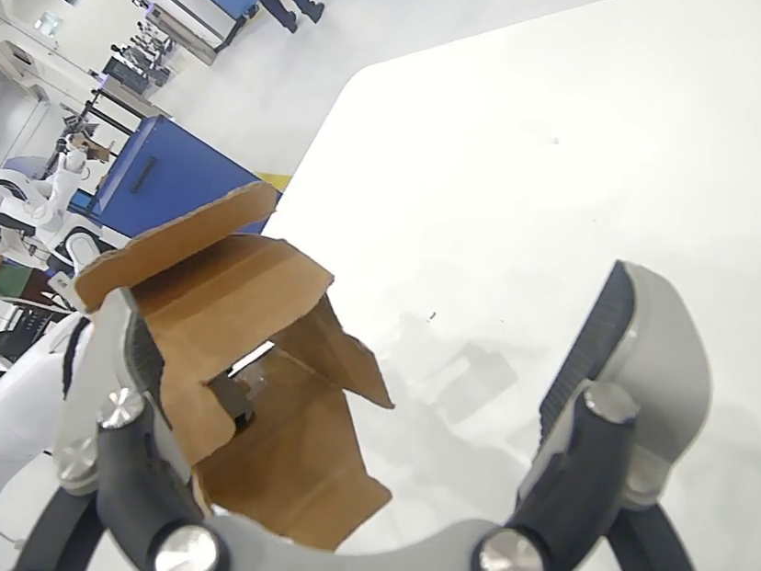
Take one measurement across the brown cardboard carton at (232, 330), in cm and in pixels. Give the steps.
Real span ~ 13.7 cm
Endpoints: (168, 223), (352, 530)
Span in the image = sqrt((352 - 168)**2 + (530 - 223)**2) = 358 px
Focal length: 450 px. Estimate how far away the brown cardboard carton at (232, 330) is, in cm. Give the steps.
Depth = focal length * real span / span in the image = 450 * 13.7 / 358 = 17.2 cm
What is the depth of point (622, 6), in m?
0.44
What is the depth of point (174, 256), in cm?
16.3
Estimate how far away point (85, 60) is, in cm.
538.2
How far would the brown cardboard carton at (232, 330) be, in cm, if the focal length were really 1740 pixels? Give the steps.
Depth = focal length * real span / span in the image = 1740 * 13.7 / 358 = 66.6 cm
